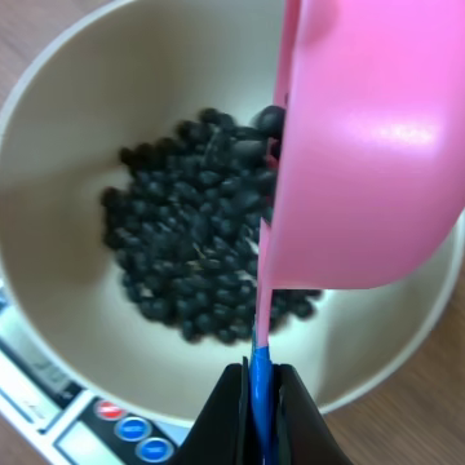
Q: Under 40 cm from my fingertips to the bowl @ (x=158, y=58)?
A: Yes
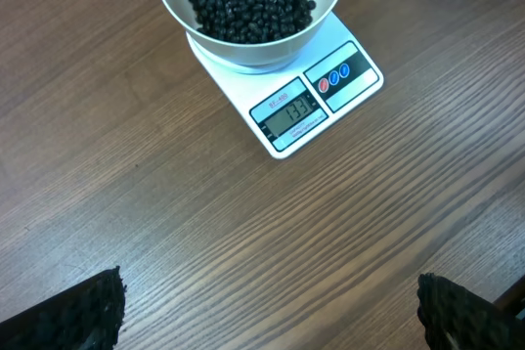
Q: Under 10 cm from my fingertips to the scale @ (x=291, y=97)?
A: No
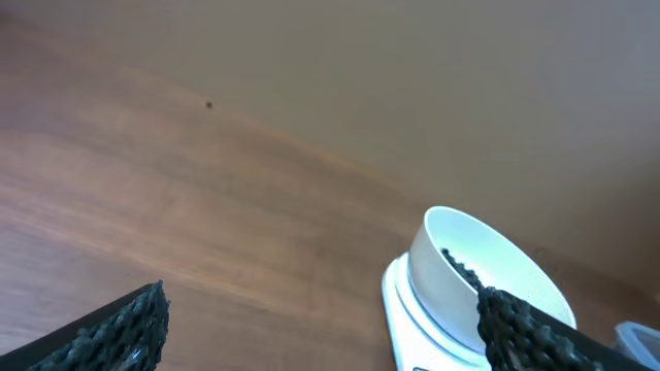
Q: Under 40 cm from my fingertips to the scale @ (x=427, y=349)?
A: Yes
